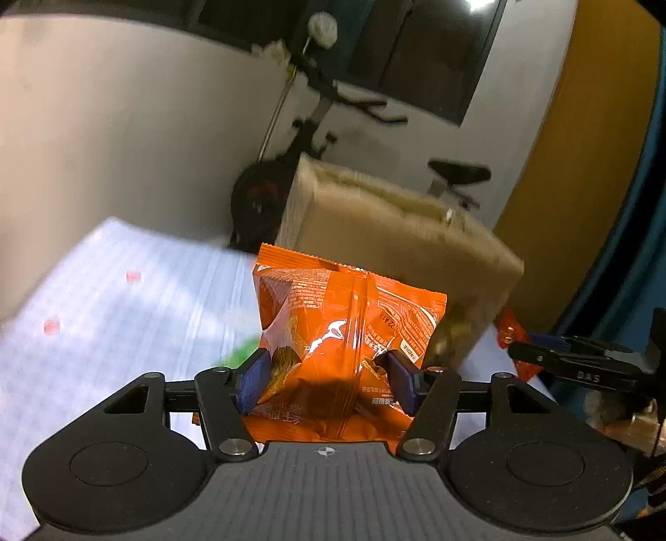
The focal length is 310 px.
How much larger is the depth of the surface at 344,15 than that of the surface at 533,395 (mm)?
1198 millimeters
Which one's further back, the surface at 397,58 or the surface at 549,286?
the surface at 397,58
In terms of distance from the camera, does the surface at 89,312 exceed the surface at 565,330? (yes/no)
no
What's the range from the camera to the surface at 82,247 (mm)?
413 millimeters
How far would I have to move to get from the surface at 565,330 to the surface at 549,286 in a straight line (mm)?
130 millimeters
